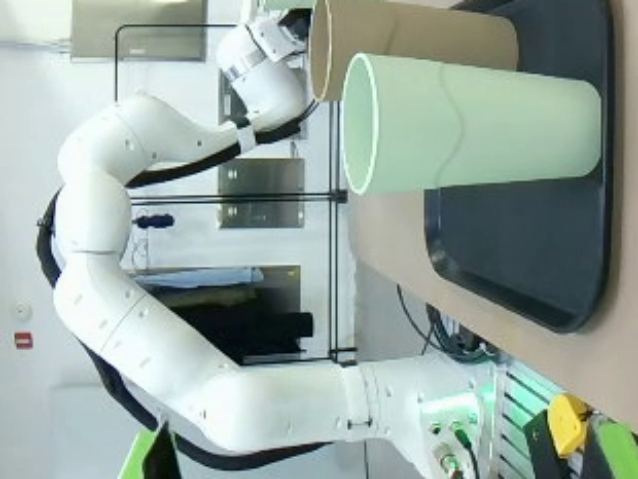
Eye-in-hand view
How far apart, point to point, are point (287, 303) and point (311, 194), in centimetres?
64.6cm
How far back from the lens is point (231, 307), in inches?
163.8in
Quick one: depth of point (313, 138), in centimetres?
426.5cm
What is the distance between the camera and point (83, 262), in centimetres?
103.9cm
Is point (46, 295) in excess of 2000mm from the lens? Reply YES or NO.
YES
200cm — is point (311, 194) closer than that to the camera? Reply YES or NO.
NO
